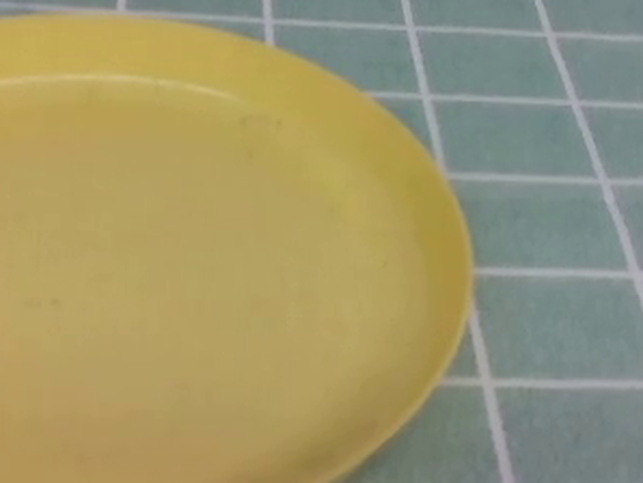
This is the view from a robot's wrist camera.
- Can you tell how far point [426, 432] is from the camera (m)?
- About 0.305 metres.
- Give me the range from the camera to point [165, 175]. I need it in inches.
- Estimated at 14.2 inches.
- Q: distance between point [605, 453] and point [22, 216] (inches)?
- Best guess: 6.3 inches.
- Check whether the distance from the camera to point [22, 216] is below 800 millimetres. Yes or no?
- Yes
